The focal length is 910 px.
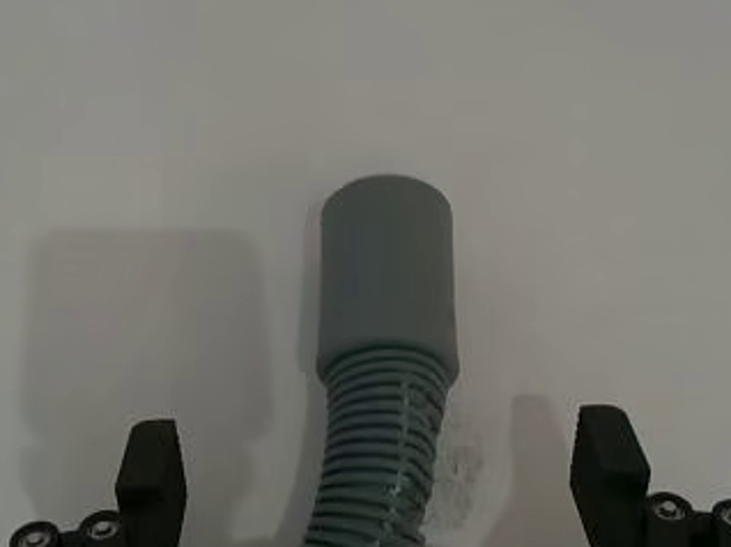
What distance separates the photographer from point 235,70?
226 millimetres

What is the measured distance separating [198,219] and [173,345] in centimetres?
3.1

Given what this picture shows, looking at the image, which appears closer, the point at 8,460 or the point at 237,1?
the point at 8,460

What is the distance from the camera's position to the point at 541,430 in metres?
0.188

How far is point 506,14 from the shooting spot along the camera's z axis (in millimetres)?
239

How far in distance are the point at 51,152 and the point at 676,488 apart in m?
0.158

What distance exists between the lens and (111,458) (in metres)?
0.180

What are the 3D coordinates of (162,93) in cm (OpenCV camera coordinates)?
(-4.9, -4.4, 22.1)

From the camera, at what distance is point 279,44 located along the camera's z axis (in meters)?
0.230

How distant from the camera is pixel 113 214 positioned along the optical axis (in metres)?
0.205

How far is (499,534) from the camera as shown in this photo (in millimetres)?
178

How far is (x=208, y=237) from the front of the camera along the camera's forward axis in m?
0.204

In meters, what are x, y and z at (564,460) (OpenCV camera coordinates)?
(0.041, 0.039, 0.186)

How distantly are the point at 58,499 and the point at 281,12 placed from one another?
0.435 feet

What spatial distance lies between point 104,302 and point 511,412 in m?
0.091

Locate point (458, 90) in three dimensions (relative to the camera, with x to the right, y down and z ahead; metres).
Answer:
(0.023, -0.045, 0.227)

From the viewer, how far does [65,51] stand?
225 mm

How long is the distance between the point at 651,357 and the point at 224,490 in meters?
0.096

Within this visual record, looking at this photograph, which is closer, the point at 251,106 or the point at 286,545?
the point at 286,545

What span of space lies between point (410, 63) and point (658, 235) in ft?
0.243
